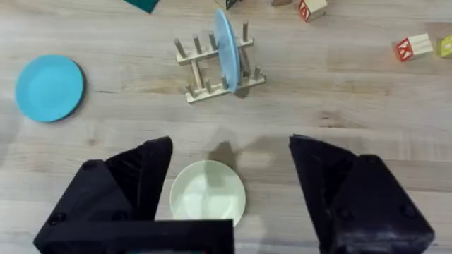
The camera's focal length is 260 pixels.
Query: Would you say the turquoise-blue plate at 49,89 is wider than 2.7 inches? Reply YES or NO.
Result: YES.
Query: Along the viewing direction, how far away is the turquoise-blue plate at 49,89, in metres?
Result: 0.429 metres.
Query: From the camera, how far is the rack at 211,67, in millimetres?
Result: 426 millimetres.
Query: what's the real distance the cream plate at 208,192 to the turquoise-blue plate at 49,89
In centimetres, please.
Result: 31.6 centimetres.
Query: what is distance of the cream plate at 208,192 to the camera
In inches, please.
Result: 15.5 inches.
